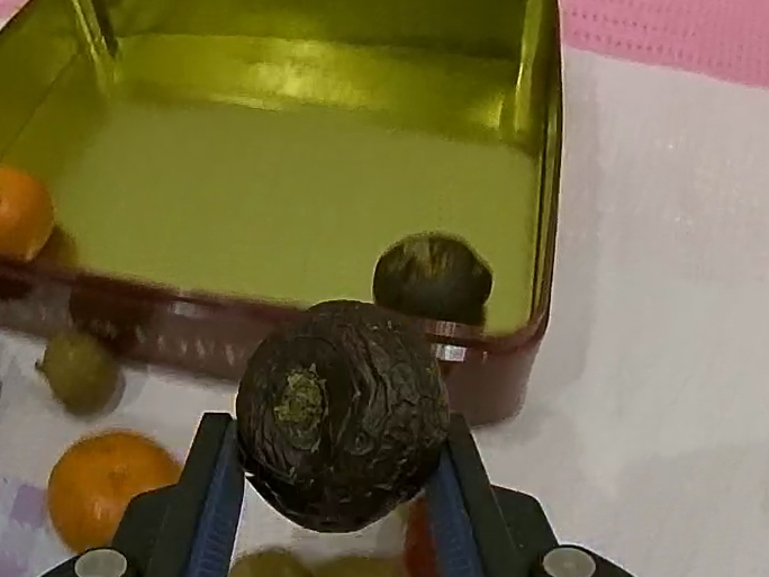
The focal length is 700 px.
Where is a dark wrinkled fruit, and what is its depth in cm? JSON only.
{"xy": [340, 399], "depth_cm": 10.5}
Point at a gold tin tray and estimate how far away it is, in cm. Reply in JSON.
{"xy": [234, 131], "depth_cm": 29.0}
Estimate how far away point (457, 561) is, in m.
0.089
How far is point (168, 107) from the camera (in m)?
0.303
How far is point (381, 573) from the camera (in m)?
0.163
